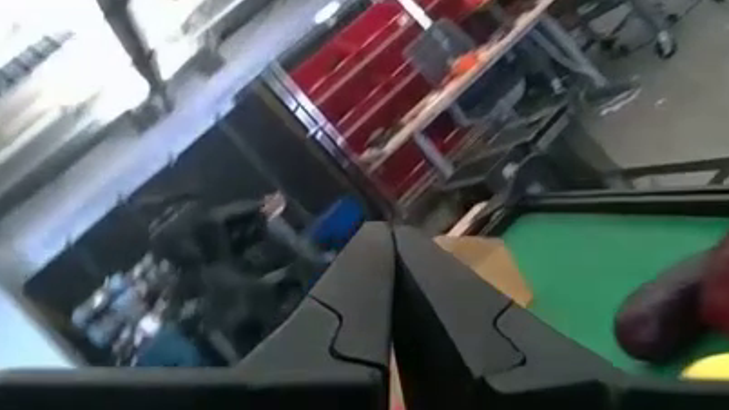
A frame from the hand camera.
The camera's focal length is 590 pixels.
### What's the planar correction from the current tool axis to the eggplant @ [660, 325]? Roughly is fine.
Move 20 centimeters right and 19 centimeters down.

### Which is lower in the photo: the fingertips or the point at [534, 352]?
In the photo, the point at [534, 352] appears lower than the fingertips.

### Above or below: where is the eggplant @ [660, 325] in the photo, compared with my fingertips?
The eggplant @ [660, 325] appears below the fingertips in the photo.

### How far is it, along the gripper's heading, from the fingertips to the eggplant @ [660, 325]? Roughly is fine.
Roughly 22 centimeters.

